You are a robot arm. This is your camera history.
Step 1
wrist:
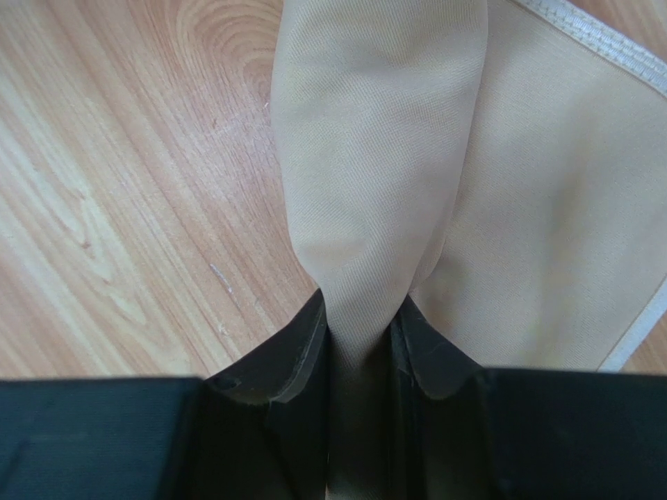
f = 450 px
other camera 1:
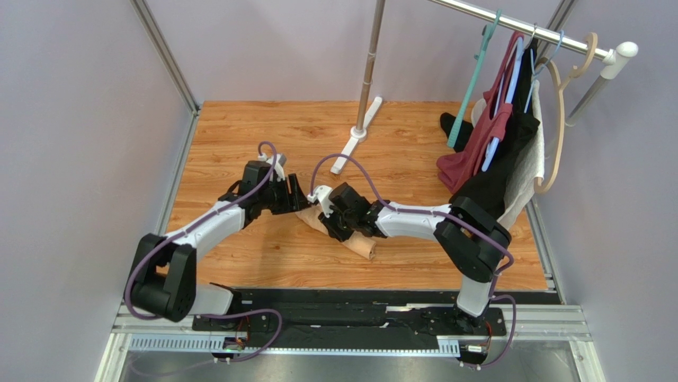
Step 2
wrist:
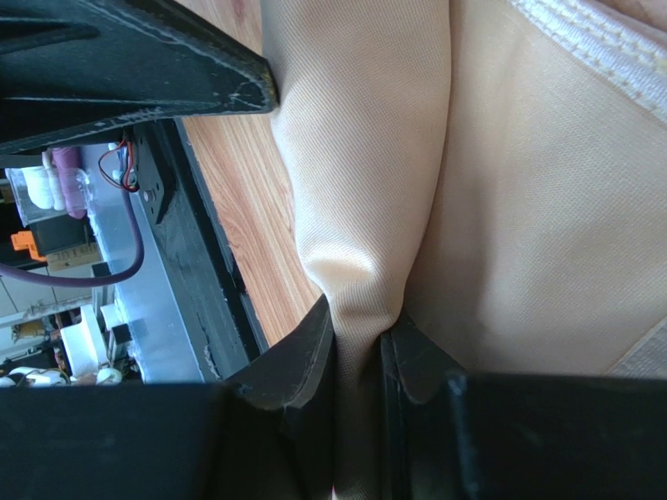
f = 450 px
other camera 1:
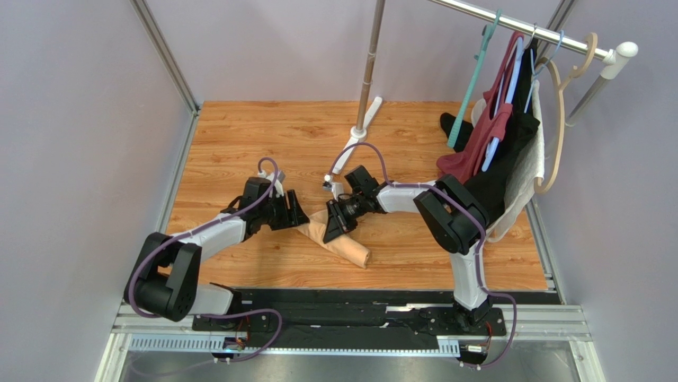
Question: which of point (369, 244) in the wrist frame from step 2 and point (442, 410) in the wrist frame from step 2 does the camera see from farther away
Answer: Point (369, 244) in the wrist frame from step 2 is further away.

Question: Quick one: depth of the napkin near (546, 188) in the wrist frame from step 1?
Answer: About 140mm.

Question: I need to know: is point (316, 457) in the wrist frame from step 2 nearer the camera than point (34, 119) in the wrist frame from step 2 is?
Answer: yes

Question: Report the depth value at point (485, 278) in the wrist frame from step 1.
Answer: The depth is 148mm.

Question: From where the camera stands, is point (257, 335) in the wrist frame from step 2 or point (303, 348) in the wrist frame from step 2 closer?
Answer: Point (303, 348) in the wrist frame from step 2 is nearer the lens.

